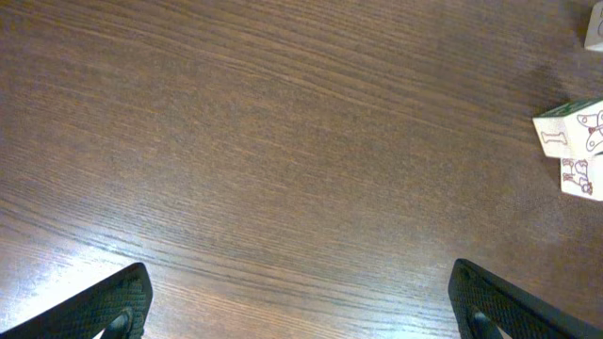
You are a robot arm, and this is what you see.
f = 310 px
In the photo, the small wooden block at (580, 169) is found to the right of the gripper.
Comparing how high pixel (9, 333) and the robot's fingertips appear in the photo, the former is lower.
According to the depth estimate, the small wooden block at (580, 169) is 205 mm from the camera.
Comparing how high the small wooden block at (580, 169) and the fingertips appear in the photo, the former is higher.
